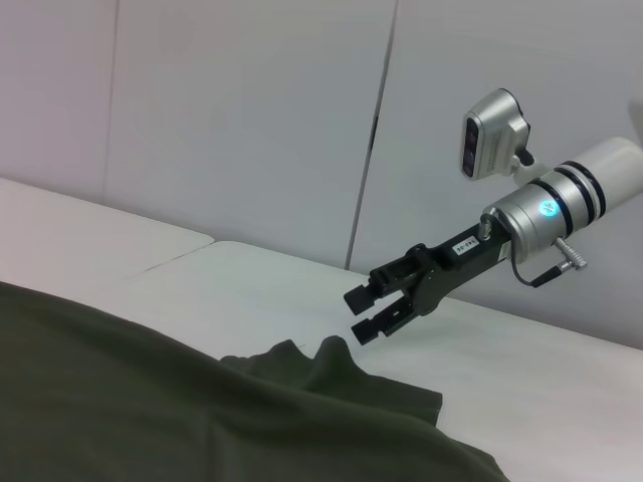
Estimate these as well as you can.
### What's farther from the viewpoint: the point at (592, 355) or the point at (81, 192)?
point at (81, 192)

### What's farther from the viewpoint: the point at (553, 350) or the point at (264, 164)?
point at (264, 164)

### What's farther from the viewpoint: the table at pixel (251, 291) or the point at (323, 430)?
table at pixel (251, 291)

### What's farther from the viewpoint: the point at (346, 66) or the point at (388, 460)?
point at (346, 66)

### Give me the direct distance from the point at (81, 192) to the table at pixel (251, 291). In centimeters, please. A rough figure will do. Number only.
40

### Distance from the point at (388, 460) to the point at (553, 350) (centimeters)? A rough figure will do. Number only.
33

